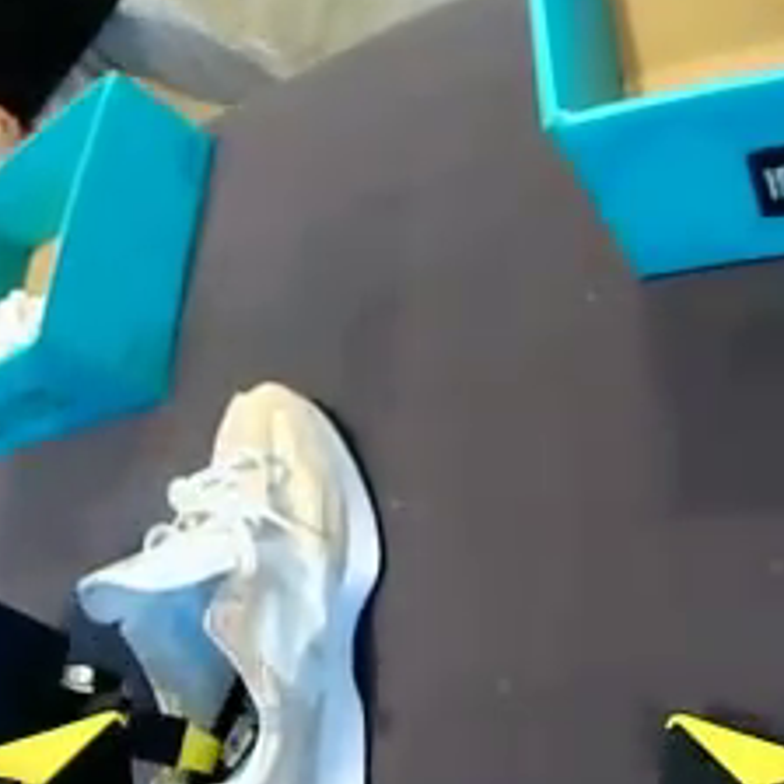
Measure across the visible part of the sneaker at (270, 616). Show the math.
Actual span ≈ 14.9 cm
Edges: (144, 663), (377, 577)
Span in pixels = √((377 - 144)² + (663 - 577)²) = 248 px
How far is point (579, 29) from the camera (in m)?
0.357
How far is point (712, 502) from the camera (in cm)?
35.1
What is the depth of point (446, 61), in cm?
54.7
